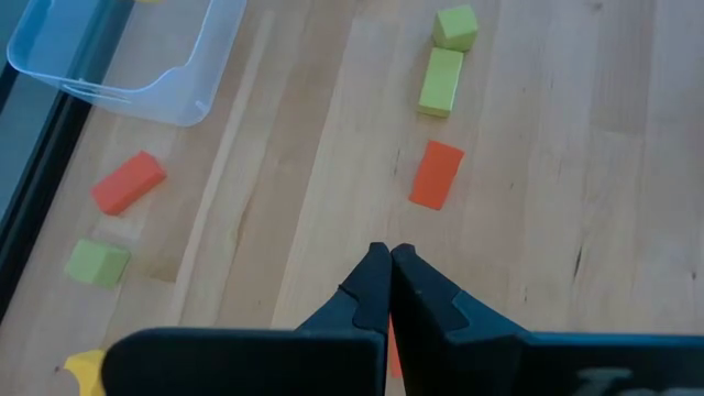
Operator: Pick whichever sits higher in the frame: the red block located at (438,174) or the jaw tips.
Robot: the red block located at (438,174)
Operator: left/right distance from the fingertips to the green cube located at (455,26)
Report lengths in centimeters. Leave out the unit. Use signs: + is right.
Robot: +8.2
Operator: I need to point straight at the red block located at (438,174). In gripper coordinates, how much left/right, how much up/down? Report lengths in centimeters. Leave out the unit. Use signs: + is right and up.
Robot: +6.1, -2.7
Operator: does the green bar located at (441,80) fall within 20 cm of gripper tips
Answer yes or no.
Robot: no
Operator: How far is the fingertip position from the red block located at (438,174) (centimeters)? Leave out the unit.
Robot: 21.0
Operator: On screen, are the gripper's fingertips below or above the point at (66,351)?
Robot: above
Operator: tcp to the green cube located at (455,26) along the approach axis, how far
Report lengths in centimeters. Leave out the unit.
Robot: 26.6
